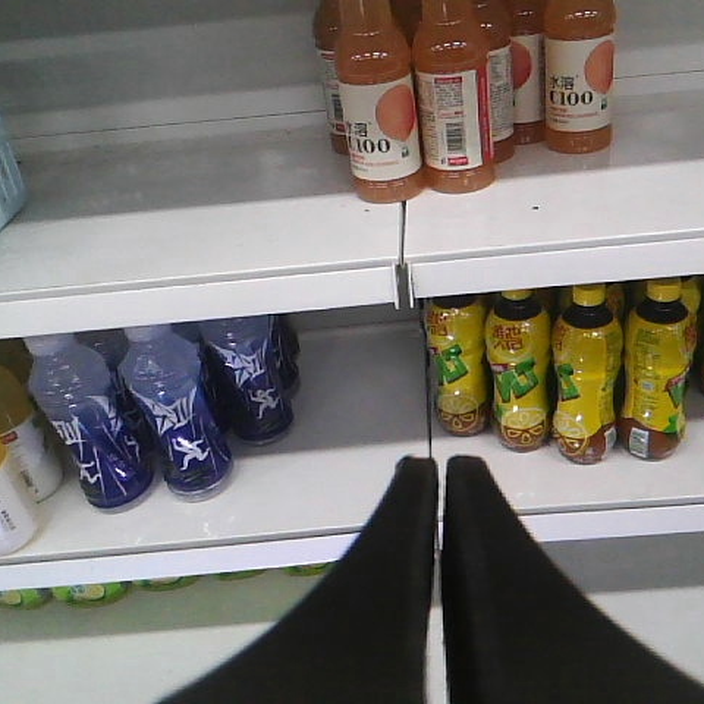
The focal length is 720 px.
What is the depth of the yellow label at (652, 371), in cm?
67.1
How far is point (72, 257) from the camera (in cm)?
60.3
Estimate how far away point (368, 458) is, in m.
0.807
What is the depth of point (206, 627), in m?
0.941
